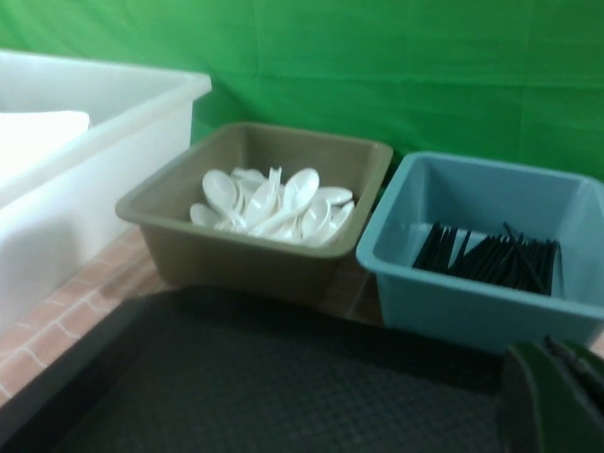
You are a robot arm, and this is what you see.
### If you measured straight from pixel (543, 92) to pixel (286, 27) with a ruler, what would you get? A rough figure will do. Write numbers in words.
Thirty-one centimetres.

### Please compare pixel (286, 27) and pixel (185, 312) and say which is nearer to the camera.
Pixel (185, 312).

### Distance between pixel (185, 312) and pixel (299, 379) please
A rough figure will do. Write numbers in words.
Fourteen centimetres.

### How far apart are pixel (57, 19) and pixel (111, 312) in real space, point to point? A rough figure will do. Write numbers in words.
Fifty-one centimetres.

